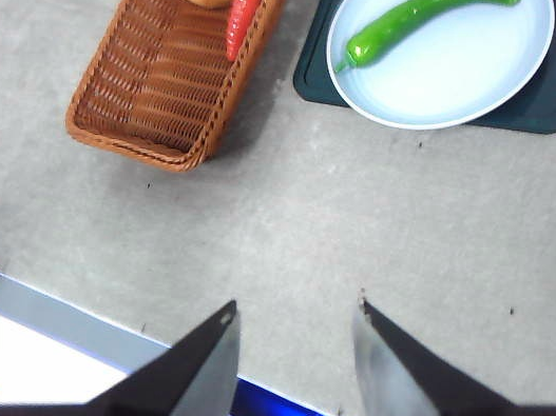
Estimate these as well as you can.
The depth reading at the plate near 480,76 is 42.8 centimetres.
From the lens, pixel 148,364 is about 9.3 centimetres away.
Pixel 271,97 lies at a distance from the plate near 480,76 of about 21.0 centimetres.
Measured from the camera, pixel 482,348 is 36.7 centimetres away.
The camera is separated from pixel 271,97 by 51.7 centimetres.
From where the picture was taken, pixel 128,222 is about 54.1 centimetres away.
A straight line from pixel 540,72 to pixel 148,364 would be 43.3 centimetres long.
